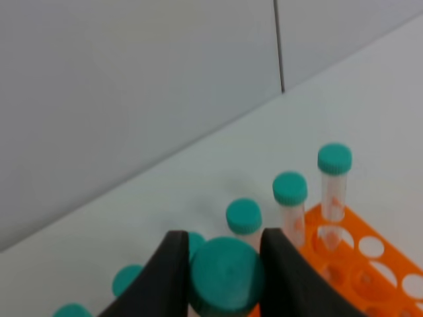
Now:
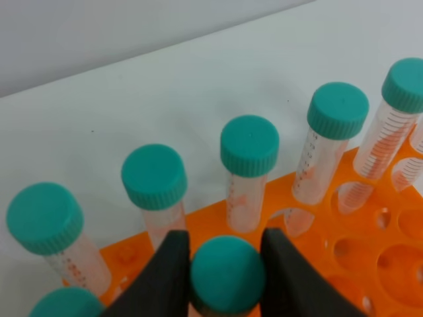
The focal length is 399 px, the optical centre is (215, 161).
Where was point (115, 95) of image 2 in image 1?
[114, 216]
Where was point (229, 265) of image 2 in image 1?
moved
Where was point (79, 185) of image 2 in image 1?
[96, 295]
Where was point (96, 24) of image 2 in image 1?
[91, 168]
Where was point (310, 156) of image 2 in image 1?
hidden
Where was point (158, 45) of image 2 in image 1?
[141, 169]
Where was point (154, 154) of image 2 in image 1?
[130, 273]
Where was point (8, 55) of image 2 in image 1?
[31, 206]
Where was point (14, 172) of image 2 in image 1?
[46, 295]
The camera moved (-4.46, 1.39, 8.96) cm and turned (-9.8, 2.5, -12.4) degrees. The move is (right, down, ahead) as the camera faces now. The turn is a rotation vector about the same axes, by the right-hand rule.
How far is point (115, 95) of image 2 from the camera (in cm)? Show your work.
Match in image 1: (114, 216)
Lens distortion: small
Corrected for the turn = (114, 216) rotated by (9.8, -2.5, 12.4) degrees = (94, 123)
Shift in y = 123 − 95 = 28 px
Pixels from centre = 123 − 161 = -38 px
Depth = (focal length × move down − pixels from centre × move ahead) / shift = (399 × 1.39 − (-38) × 8.96) / 28 = (554.61 − (-340.48)) / 28 = 895.09 / 28 = 32.0 cm
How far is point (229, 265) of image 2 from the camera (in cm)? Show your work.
Match in image 1: it moved, so can't triangulate
Depth ≈ 10.4 cm
